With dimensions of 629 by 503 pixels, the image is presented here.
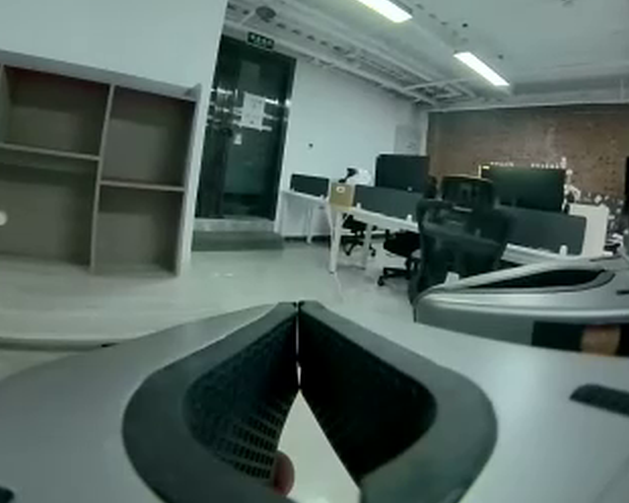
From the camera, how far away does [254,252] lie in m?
3.59

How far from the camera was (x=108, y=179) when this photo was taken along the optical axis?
0.73 m

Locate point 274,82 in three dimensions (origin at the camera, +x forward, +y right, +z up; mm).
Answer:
(3570, -514, 2198)

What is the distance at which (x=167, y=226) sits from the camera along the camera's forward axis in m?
0.96

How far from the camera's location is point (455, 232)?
1572 mm

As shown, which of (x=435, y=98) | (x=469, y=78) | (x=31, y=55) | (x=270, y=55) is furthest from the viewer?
(x=435, y=98)

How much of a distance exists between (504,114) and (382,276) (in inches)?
140.14

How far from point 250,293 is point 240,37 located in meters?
2.84

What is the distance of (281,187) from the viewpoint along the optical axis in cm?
399.8

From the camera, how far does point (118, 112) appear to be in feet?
2.45

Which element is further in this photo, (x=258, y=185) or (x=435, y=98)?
(x=435, y=98)

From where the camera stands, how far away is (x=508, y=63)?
10.691ft

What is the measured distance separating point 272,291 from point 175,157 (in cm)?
185.6

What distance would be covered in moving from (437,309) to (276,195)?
3983 millimetres

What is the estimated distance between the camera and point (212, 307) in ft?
2.54

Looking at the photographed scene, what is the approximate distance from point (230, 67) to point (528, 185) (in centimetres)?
337.5

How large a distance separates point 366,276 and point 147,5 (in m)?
3.08

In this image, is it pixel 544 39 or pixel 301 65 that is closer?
pixel 544 39

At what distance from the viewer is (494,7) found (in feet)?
6.79

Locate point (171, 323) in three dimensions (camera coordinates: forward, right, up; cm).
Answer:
(66.0, -30.9, -17.1)

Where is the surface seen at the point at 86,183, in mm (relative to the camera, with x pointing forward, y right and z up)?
(768, -680, 166)

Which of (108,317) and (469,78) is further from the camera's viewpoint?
(469,78)

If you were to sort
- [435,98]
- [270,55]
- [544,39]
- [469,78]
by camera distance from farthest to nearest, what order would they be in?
[435,98] → [469,78] → [270,55] → [544,39]
